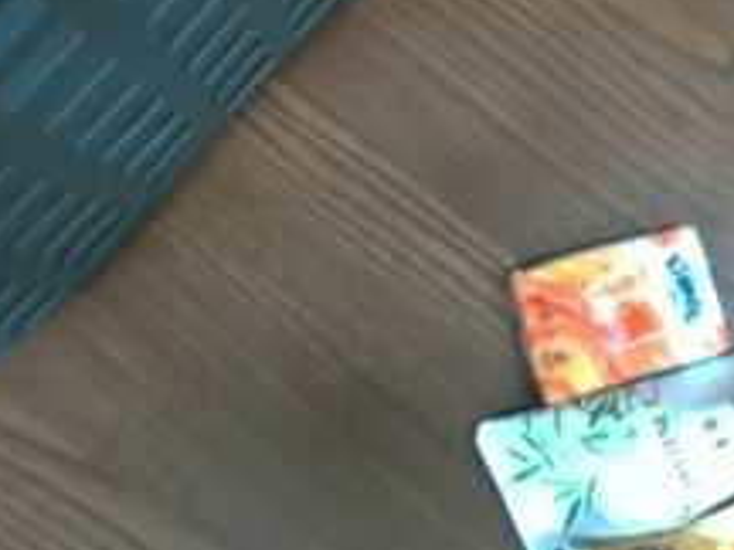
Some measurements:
Seen from the camera, pixel column 331, row 303 lies at a depth of 17.7 in.
The distance from the camera to pixel column 212, row 426 is 17.7 in.
The scene depth at pixel column 708, row 310 is 15.8 in.
The 3D distance between pixel column 501, row 402 and pixel column 331, row 303 comes to 3.0 in.
